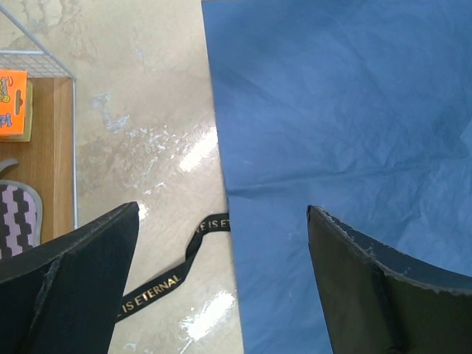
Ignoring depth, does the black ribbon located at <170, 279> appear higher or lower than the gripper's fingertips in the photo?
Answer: lower
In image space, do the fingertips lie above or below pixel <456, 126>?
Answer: below
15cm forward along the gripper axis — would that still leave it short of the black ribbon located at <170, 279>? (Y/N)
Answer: N
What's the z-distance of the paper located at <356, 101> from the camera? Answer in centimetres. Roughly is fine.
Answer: 47
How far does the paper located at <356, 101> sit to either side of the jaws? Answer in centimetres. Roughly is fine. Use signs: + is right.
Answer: 18
